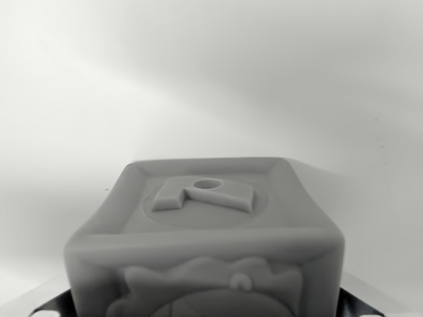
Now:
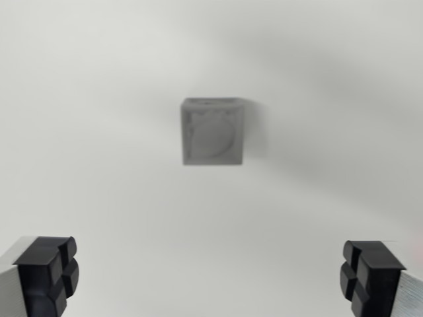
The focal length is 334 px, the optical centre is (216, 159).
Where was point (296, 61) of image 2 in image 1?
out of view
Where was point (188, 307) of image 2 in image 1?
out of view
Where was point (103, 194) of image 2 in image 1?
out of view
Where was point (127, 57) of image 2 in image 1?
out of view
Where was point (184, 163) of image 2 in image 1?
out of view
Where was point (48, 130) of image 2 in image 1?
out of view
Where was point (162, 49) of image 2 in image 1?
[52, 16]
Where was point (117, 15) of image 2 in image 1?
out of view
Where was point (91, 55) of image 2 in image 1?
out of view
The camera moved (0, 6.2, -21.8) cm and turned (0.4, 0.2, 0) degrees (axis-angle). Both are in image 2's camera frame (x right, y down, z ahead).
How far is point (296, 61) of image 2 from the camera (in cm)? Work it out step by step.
Same point in image 1: out of view, so can't triangulate
Depth ≈ 32.3 cm
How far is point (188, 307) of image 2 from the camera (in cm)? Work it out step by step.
Same point in image 1: out of view, so can't triangulate
Depth ≈ 40.5 cm
